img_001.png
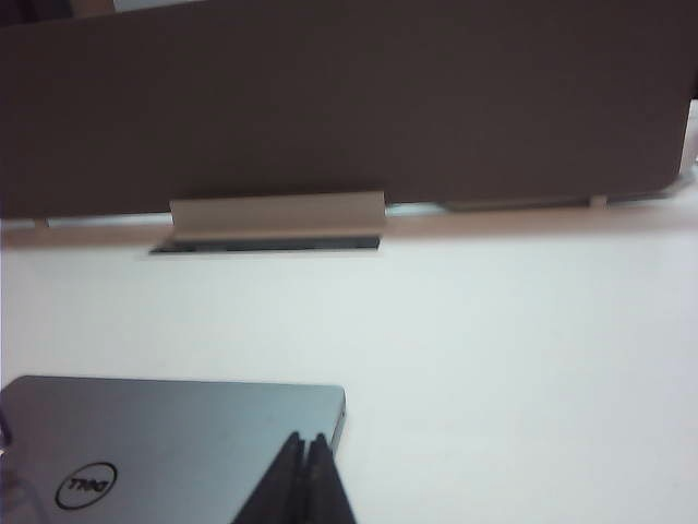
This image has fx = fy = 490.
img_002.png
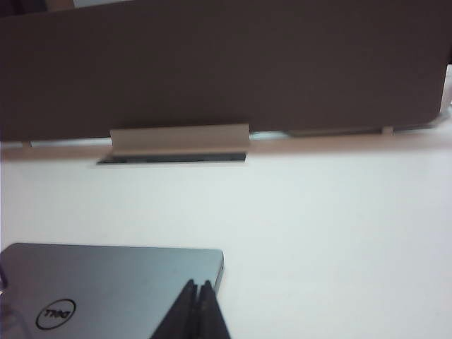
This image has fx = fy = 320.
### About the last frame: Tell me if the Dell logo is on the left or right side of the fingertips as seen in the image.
Left

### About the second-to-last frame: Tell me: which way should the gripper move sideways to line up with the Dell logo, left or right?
Left

